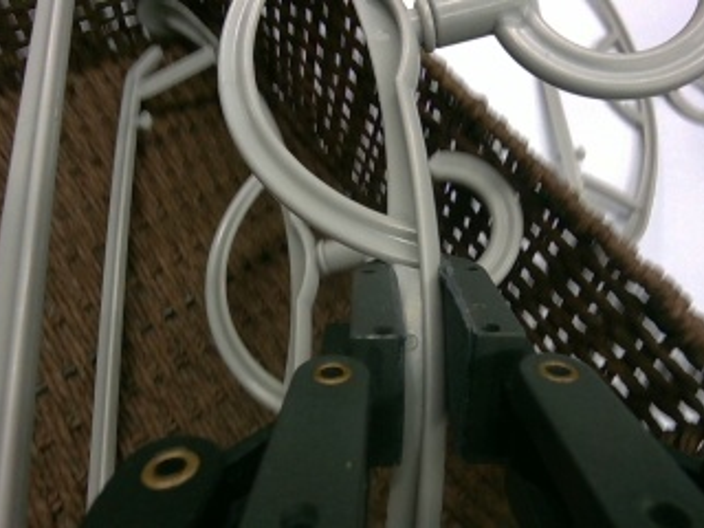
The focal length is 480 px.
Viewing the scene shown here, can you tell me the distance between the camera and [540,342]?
0.214 m

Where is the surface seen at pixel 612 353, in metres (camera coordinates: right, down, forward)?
(0.103, 0.035, 0.183)

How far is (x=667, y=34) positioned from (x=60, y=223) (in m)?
0.563

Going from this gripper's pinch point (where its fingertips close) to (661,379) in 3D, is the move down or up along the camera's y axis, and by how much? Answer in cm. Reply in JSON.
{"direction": "down", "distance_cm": 3.5}

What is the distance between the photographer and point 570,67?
0.115 metres

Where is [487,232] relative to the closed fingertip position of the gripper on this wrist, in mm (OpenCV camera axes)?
(43, -21, 92)

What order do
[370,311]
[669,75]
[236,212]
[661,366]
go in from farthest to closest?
[236,212], [661,366], [669,75], [370,311]

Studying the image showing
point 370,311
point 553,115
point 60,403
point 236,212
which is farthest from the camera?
point 553,115

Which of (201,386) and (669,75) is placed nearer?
(669,75)

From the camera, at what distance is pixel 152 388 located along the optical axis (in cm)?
22.2

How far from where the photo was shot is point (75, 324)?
0.229m

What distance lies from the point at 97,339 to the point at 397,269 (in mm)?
184

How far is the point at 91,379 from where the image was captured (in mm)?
220

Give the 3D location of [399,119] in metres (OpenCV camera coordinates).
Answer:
(0.012, -0.035, 0.114)

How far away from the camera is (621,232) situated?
1.074 ft

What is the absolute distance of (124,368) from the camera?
0.224 meters

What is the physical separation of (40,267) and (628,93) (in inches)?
5.56

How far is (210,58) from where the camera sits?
0.289 m

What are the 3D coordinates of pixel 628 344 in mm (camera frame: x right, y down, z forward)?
(104, 30, 174)

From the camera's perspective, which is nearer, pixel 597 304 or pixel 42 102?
pixel 42 102

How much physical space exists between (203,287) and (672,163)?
0.375 meters

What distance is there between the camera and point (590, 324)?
18.6 cm

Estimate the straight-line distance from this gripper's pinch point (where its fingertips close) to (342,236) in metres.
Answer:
0.026

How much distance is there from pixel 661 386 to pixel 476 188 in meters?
0.101

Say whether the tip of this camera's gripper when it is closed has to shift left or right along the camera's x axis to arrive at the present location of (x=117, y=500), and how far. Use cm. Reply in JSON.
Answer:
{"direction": "left", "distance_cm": 4.1}

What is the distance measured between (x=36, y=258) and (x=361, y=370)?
7.2 cm

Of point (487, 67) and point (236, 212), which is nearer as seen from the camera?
point (236, 212)
